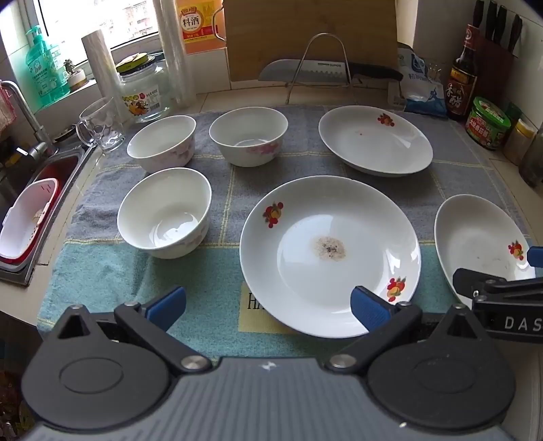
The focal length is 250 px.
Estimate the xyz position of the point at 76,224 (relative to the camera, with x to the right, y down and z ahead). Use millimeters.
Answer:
(-295, -5, 307)

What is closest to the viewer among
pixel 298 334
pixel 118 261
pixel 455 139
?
pixel 298 334

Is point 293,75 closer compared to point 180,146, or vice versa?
point 180,146

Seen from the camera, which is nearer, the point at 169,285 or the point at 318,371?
the point at 318,371

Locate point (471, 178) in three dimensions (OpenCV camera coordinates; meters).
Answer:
(0.342, -0.083, 0.322)

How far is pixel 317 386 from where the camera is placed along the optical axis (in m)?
0.050

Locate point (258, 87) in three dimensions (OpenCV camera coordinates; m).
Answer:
(-0.023, -0.328, 0.526)

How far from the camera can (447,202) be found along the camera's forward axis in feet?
0.842

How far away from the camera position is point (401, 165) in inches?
13.21

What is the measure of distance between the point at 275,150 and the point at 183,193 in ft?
0.435

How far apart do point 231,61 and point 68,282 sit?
46.7cm

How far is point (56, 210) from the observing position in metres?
0.341

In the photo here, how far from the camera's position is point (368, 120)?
0.392 meters

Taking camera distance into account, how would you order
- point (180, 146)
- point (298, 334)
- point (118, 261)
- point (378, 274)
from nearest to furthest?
1. point (298, 334)
2. point (378, 274)
3. point (118, 261)
4. point (180, 146)

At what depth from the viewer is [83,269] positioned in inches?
10.63

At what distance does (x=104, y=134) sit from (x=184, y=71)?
210 mm

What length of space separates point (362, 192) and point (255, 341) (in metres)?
0.199

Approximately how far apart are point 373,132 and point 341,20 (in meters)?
0.247

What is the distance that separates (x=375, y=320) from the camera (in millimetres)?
108

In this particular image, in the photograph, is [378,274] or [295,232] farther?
[295,232]

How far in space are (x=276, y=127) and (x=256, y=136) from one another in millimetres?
40

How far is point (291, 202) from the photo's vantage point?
0.941 feet

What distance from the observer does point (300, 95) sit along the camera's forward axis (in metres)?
0.484
